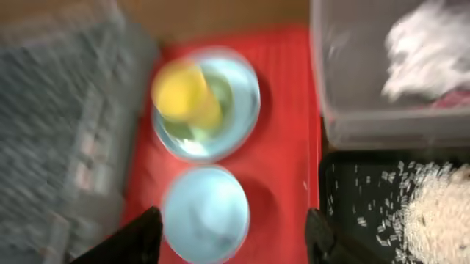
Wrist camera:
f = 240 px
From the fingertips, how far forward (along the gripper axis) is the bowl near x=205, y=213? about 7.4 in
